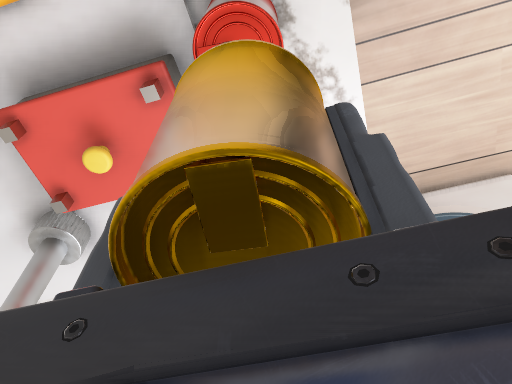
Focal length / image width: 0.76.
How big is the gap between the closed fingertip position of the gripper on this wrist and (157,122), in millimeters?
196

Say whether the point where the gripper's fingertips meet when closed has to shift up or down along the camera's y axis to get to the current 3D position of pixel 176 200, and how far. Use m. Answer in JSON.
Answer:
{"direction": "down", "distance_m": 0.019}

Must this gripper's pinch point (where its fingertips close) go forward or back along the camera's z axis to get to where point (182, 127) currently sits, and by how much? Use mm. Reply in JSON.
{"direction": "back", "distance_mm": 63}

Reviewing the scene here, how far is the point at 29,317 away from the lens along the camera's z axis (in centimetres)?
7.5

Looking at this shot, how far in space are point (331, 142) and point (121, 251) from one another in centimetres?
5.9

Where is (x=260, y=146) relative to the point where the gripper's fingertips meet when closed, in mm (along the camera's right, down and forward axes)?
(2, 8, -79)

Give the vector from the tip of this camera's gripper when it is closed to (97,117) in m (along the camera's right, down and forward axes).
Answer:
(-0.131, -0.045, 0.170)

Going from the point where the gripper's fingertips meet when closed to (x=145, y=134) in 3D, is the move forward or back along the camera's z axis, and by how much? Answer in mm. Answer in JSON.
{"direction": "forward", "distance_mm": 179}

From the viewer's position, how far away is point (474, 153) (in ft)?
4.620

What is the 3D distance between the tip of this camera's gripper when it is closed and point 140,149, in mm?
213

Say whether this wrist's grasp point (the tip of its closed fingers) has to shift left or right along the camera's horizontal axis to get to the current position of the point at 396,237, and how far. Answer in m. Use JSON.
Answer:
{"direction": "right", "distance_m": 0.024}

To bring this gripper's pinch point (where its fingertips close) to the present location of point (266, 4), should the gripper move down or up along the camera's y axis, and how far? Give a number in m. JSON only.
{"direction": "up", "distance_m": 0.119}

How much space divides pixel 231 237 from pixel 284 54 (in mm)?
81

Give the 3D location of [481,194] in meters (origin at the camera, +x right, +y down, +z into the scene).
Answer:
(0.803, 0.009, 1.395)

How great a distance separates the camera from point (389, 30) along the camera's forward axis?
3.839 ft

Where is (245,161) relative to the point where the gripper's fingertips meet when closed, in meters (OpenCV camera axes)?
(-0.001, 0.011, -0.077)

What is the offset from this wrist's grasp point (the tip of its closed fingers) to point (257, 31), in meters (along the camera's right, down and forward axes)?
(0.002, -0.090, 0.105)

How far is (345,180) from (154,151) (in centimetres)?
4.5

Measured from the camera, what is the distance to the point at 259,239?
0.294 ft

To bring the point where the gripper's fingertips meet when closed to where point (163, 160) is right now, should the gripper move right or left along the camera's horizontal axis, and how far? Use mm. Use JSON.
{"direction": "left", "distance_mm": 18}
